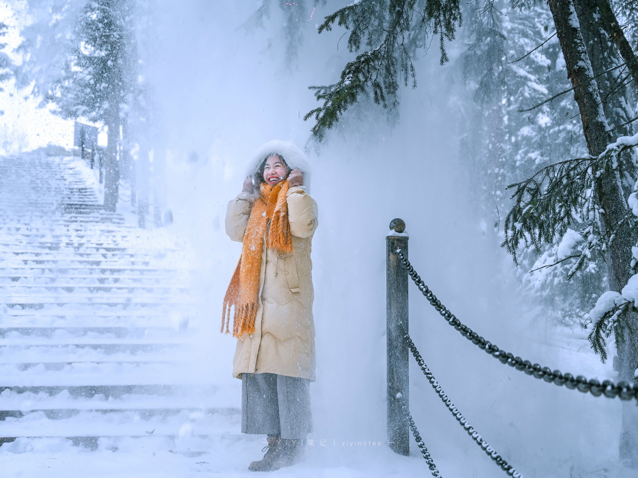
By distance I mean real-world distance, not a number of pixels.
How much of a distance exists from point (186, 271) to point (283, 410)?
5.38m

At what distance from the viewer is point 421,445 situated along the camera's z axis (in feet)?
8.06

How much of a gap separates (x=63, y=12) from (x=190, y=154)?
6.78m

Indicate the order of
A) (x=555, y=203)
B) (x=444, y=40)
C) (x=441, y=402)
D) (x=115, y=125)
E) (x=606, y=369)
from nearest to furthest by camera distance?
(x=555, y=203) → (x=441, y=402) → (x=444, y=40) → (x=606, y=369) → (x=115, y=125)

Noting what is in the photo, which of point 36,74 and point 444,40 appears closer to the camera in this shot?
point 444,40

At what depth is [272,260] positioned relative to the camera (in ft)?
10.1

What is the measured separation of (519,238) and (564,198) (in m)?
0.41

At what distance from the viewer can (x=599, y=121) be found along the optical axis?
2.65 metres

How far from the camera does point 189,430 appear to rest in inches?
139

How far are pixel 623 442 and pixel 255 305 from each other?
11.3 ft

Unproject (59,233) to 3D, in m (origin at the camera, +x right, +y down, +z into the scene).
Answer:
(-5.63, -0.12, 9.96)

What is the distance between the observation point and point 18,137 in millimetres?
14648

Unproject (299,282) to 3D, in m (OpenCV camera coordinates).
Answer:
(-0.13, 0.30, 3.07)

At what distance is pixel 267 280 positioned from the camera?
10.1 ft

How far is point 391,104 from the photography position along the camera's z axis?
4.43 metres

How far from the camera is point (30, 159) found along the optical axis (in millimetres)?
17324

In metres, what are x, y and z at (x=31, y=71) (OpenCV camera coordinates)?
(-6.21, -3.62, 9.90)

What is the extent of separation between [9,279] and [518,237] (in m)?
7.05

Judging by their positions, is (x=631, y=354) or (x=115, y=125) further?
(x=115, y=125)

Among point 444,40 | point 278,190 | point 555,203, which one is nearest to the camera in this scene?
point 555,203

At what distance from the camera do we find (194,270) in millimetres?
7757

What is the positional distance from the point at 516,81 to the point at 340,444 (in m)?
7.42

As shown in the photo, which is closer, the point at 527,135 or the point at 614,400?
the point at 614,400
